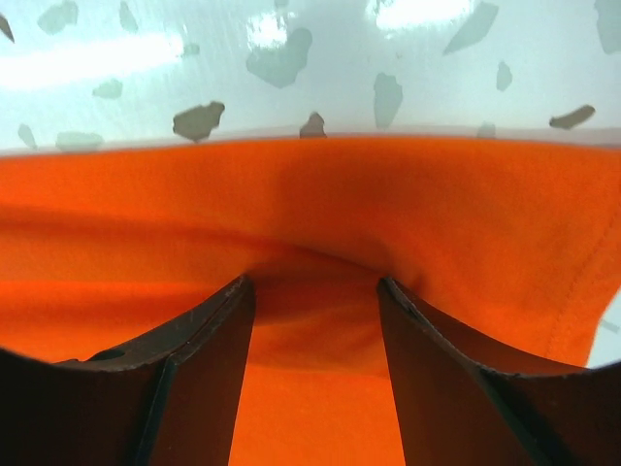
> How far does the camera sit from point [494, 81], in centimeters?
Estimated at 12.2 cm.
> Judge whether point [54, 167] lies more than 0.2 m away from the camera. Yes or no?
No.
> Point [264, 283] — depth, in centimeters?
14.8 cm or so.
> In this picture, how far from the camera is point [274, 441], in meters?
About 0.193 m.
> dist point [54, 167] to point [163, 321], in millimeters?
Roughly 71 mm.
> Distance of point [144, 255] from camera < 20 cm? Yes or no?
Yes.
